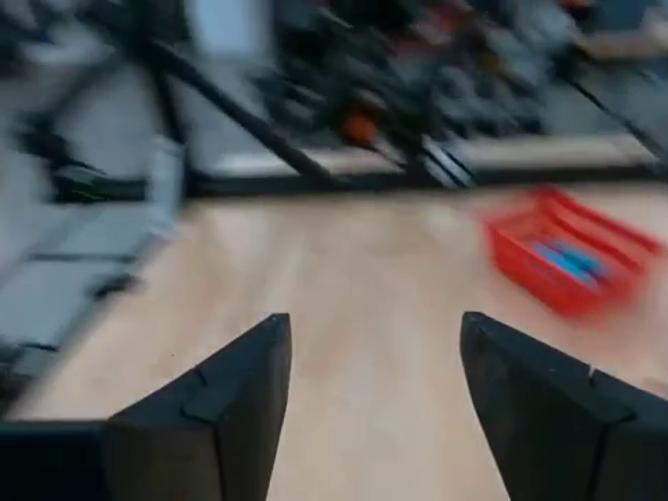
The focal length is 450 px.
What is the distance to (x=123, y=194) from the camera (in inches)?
29.29

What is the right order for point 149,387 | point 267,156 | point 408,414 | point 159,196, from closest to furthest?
1. point 408,414
2. point 149,387
3. point 159,196
4. point 267,156

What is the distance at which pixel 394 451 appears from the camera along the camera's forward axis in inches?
12.83

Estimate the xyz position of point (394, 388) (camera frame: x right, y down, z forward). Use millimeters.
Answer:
(50, 115, 373)

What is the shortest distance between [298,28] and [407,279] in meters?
0.281

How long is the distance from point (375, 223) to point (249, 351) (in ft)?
1.756

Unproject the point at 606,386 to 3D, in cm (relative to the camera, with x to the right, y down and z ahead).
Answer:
(4.2, 2.1, 6.9)

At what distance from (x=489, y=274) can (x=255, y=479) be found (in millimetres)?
450

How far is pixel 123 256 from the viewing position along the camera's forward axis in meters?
0.607

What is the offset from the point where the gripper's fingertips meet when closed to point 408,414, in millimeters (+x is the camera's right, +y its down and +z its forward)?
(48, 108, 242)

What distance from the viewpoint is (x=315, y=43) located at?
45.5cm

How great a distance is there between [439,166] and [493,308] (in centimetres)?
30.7

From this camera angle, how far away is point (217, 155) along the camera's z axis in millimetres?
766

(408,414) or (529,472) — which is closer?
(529,472)

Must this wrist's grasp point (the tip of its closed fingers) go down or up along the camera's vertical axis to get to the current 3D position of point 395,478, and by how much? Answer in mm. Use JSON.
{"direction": "down", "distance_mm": 137}

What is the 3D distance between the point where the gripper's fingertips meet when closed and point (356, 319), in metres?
0.346

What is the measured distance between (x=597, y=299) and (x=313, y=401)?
27.9 centimetres

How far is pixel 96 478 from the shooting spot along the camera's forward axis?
0.036 m

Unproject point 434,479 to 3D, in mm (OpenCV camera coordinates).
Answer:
(69, 156, 305)

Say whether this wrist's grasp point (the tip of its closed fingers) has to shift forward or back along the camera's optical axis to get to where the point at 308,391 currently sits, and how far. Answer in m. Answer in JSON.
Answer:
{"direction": "forward", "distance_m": 0.272}

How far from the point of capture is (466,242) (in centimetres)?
54.5

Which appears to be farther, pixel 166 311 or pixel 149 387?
pixel 166 311

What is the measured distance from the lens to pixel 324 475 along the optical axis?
316 mm

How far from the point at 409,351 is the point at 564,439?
1.138 feet

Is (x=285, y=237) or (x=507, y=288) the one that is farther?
(x=285, y=237)

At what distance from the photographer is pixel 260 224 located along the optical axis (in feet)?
2.112

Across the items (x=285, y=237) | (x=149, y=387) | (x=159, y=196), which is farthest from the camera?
(x=159, y=196)
